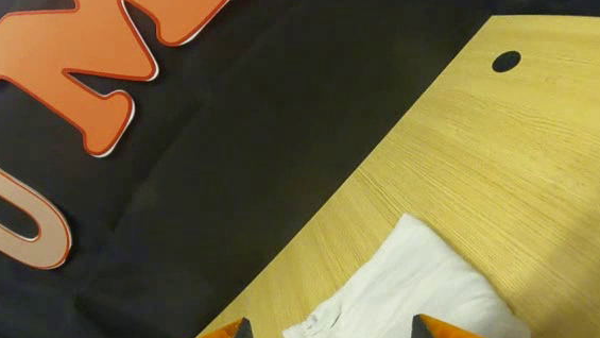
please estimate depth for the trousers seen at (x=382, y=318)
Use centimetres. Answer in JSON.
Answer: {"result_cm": 35.5}
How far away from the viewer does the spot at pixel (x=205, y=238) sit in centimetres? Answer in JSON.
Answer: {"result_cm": 65.0}
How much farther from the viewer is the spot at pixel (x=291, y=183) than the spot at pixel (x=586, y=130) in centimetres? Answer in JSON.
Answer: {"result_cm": 34.9}
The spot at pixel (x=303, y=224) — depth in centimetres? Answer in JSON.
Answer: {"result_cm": 68.8}
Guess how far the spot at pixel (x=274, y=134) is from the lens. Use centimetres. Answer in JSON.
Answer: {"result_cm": 56.3}
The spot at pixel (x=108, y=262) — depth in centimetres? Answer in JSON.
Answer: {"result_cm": 61.9}
